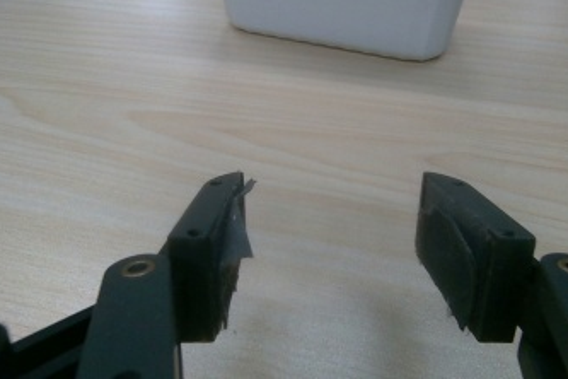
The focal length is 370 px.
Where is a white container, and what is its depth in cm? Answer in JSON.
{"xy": [382, 12], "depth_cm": 20.4}
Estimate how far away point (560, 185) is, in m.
0.157
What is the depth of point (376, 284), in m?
0.128
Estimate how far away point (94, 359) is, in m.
0.046
